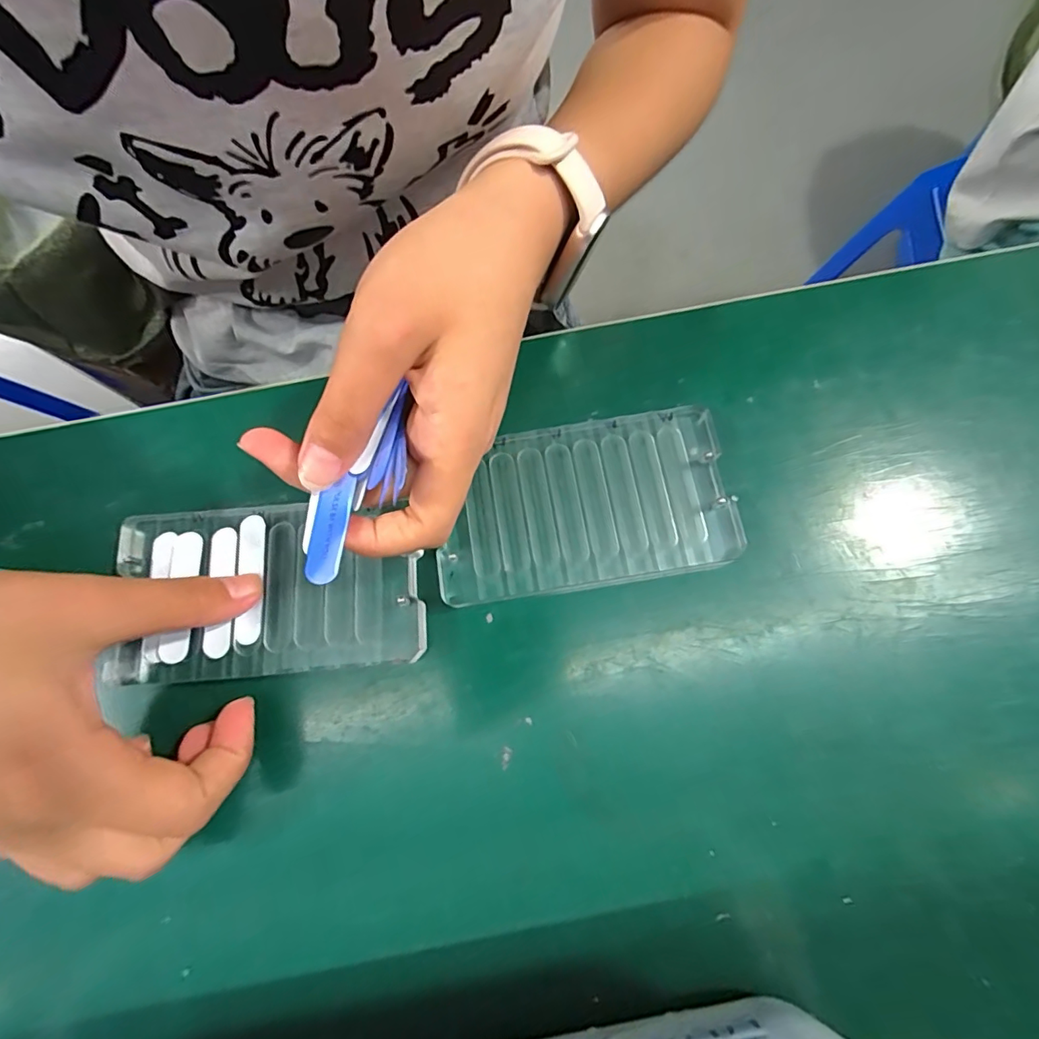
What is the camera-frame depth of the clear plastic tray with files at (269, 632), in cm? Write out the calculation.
Edges: (101, 666), (428, 638)
Actual size parallel to the image plane ≈ 13.3 cm
Size in the image = √((428 - 101)² + (666 - 638)²) = 328 px
Focal length ≈ 490 px
Depth = focal length × actual size / size in the image = 490 × 13.3 / 328 = 19.9 cm
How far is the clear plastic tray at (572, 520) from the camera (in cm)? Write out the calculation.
Edges: (435, 557), (738, 508)
Actual size parallel to the image plane ≈ 13.0 cm
Size in the image = √((738 - 435)² + (557 - 508)²) = 307 px
Depth = focal length × actual size / size in the image = 490 × 13.0 / 307 = 20.7 cm
